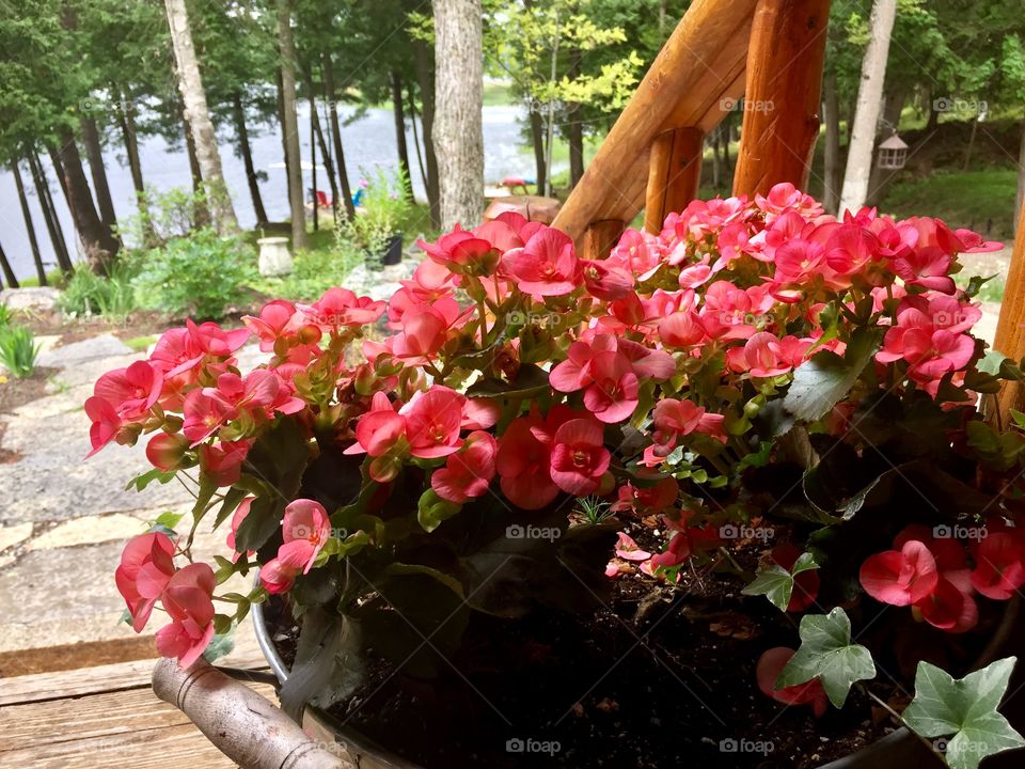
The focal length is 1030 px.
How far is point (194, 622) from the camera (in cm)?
59.7
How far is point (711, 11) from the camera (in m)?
0.867
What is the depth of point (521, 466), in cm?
59.2
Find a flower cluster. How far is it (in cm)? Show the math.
Pixel: (585, 422)
Opposite edges: (98, 448), (1014, 371)
Apparent size = sqrt((1014 - 98)**2 + (448 - 371)**2) = 919 px
True size ~ 55.0 cm
Depth = focal length * true size / apparent size = 1030 * 55.0 / 919 = 61.6 cm
